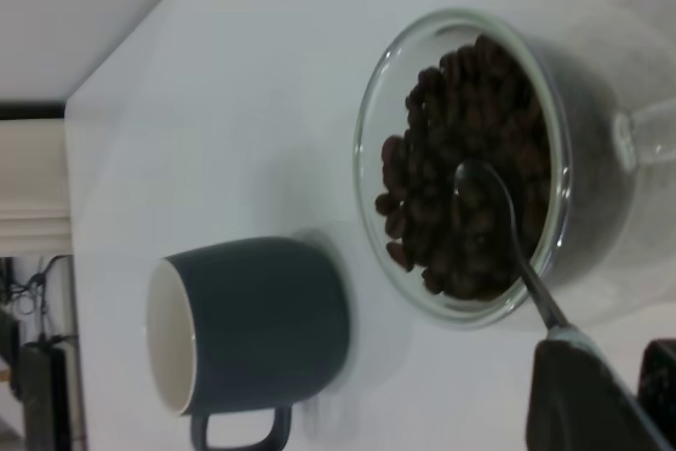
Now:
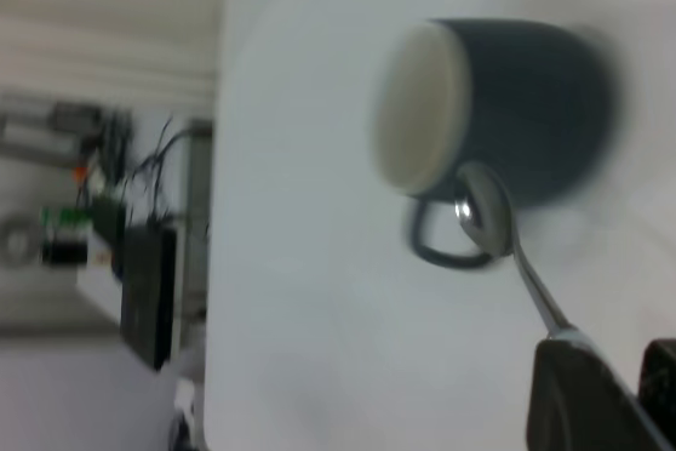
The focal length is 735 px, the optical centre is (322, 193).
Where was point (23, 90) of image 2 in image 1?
out of view
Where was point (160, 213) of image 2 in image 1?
[48, 333]
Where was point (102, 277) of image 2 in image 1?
[4, 393]
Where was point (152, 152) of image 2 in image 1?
[35, 270]
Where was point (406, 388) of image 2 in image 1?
out of view
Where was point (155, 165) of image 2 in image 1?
[39, 287]
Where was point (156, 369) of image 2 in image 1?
out of view
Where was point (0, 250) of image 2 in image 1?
out of view
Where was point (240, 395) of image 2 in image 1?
out of view
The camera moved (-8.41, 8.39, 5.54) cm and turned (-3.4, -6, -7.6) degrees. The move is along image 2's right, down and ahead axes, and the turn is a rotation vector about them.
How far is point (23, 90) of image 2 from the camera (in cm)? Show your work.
In image 1: out of view, so can't triangulate
Depth ≈ 87.8 cm
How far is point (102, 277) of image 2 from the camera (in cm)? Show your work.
In image 1: (4, 393)
Lens distortion: small
Without the rotation = (4, 393) rotated by (3.4, 6, 7.6) degrees = (76, 304)
Disparity in y = 304 - 277 = 27 px
Pixels from centre = 304 - 193 = 111 px
Depth = (focal length · move down - pixels from centre · move ahead) / disparity = (735 · 8.39 - 111 · 5.54) / 27 = (6166.65 - 614.94) / 27 = 5551.71 / 27 = 205.6 cm
